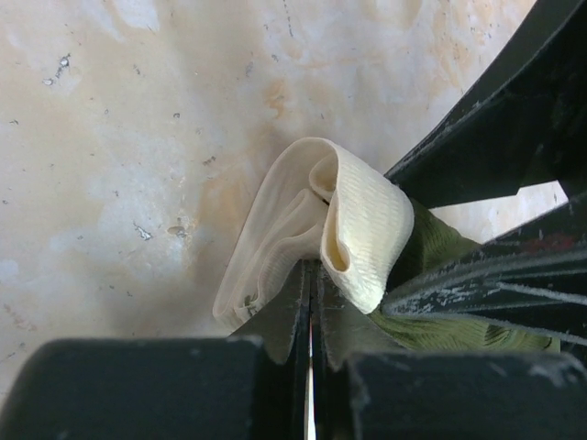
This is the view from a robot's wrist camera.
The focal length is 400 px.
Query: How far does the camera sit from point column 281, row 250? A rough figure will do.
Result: around 13 centimeters
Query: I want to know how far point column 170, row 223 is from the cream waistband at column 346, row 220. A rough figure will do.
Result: around 6 centimeters
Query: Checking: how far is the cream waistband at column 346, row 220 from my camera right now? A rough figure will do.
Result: around 12 centimeters
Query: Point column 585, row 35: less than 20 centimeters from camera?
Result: yes
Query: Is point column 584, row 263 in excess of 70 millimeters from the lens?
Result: yes
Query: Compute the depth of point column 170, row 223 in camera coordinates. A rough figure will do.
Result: around 13 centimeters
